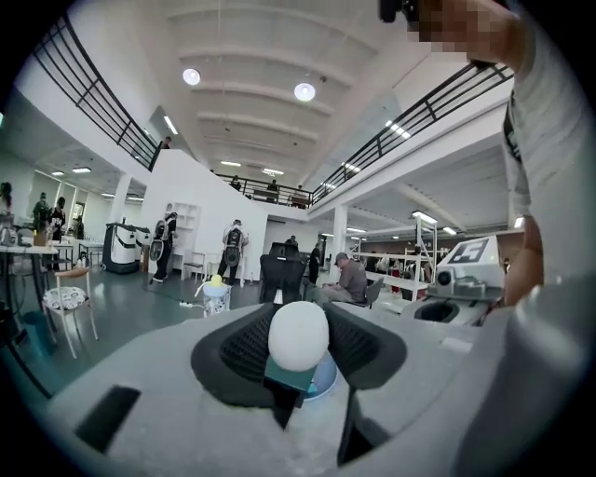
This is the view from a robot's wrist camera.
So how far away from us is point 176,302 in this picture in cm? Round it.
~168 centimetres
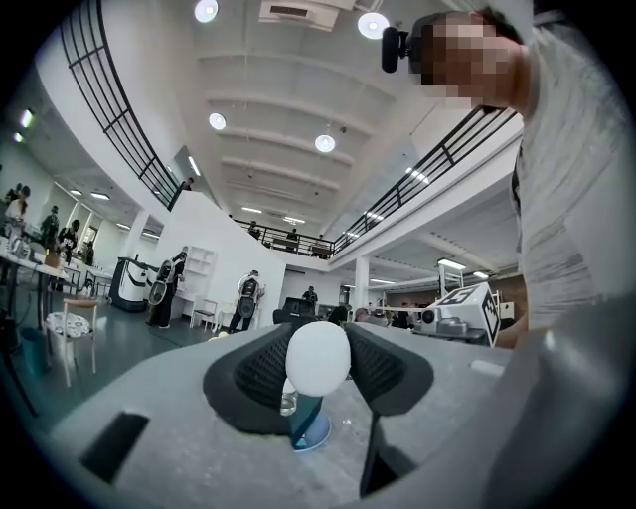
So how far away from us is point 321,182 in this picture in cm? Round it.
~577 centimetres
